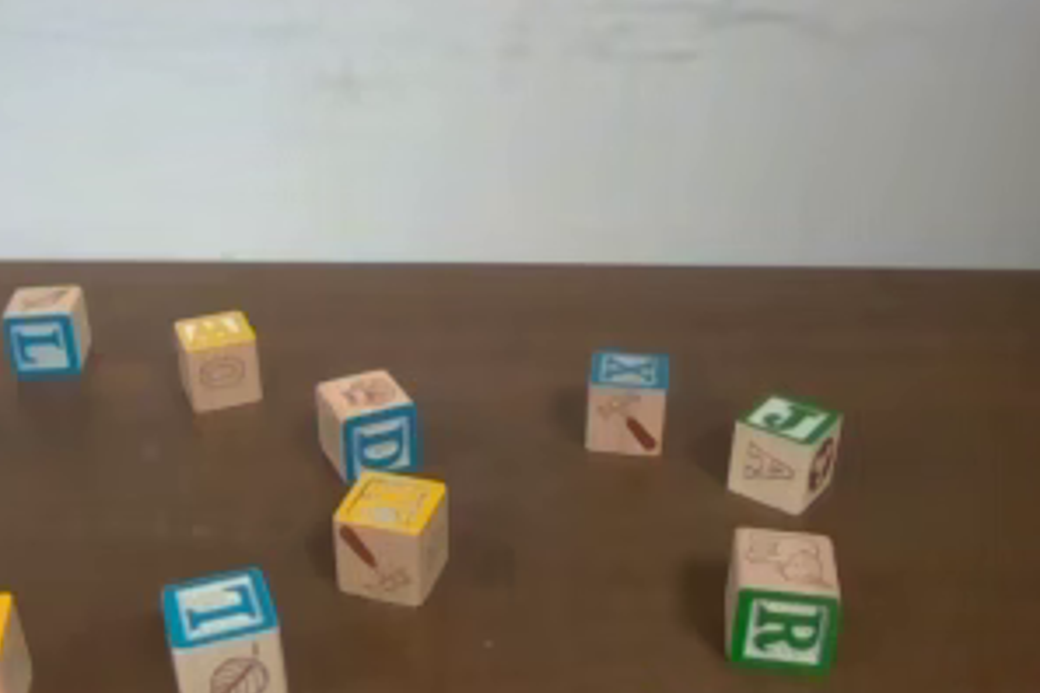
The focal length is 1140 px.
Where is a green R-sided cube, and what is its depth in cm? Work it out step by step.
Pixel: (779, 607)
Endpoints: (777, 671), (788, 535)
Size in the image = √((788 - 777)² + (671 - 535)²) = 136 px
True size ≈ 4.1 cm
Distance = focal length · true size / size in the image = 1140 · 4.1 / 136 = 34.4 cm
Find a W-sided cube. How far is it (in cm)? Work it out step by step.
Pixel: (789, 432)
Endpoints: (770, 503), (798, 402)
Size in the image = √((798 - 770)² + (503 - 402)²) = 105 px
True size ≈ 3.9 cm
Distance = focal length · true size / size in the image = 1140 · 3.9 / 105 = 42.3 cm
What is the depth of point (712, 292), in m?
0.591
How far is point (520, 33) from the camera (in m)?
0.561
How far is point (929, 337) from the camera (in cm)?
54.4
